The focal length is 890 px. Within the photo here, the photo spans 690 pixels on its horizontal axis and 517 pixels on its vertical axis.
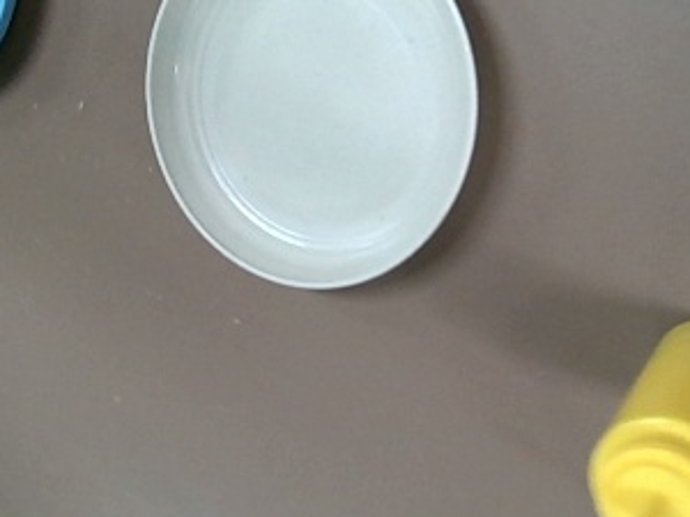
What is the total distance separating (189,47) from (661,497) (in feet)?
1.135

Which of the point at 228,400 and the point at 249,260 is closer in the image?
the point at 249,260

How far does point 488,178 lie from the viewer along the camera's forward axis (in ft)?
1.462

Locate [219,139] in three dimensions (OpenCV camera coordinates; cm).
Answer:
(-7.2, -6.8, 50.9)

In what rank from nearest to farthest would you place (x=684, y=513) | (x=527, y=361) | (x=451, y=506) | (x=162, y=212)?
(x=684, y=513) → (x=527, y=361) → (x=451, y=506) → (x=162, y=212)

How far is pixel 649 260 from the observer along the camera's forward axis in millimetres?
416

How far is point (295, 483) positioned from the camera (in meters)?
0.545

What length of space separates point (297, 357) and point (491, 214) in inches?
5.89

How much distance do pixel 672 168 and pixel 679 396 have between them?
5.00 inches

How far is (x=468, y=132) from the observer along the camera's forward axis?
0.419m

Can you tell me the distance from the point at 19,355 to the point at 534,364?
15.06 inches

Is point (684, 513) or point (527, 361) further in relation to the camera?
point (527, 361)

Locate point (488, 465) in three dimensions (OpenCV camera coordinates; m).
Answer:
(0.077, 0.111, 0.480)

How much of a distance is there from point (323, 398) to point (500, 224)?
154 millimetres

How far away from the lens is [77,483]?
642 mm

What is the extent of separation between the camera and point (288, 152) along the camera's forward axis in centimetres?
49.0

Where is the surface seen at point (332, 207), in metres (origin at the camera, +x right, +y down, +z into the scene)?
(-0.007, -0.027, 0.483)

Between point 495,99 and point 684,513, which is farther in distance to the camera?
point 495,99

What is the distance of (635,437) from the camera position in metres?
0.295

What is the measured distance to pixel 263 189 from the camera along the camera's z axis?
1.649 ft

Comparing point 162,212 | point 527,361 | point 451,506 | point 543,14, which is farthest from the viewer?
point 162,212

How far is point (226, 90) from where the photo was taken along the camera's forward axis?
50.1cm

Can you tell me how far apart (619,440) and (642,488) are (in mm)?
19
